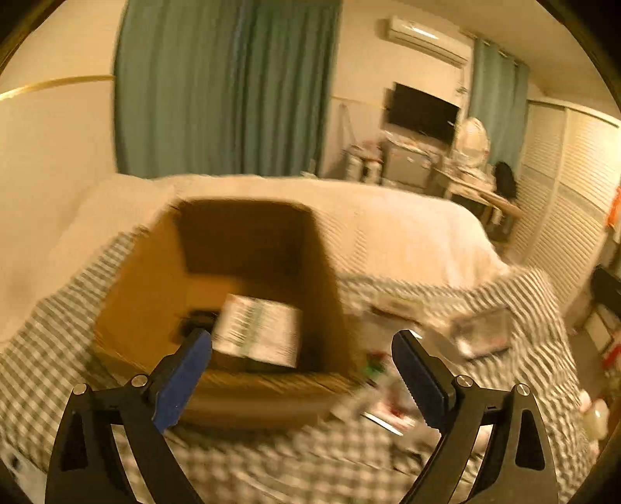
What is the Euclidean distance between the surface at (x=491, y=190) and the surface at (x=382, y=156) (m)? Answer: ~1.189 metres
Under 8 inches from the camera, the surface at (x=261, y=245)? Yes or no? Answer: no
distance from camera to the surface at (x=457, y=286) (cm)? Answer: ~44.1 centimetres
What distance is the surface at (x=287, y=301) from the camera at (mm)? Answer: ~360 millimetres
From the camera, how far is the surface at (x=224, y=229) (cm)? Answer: ~34.4 centimetres
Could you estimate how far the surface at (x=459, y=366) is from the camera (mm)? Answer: ~276 millimetres
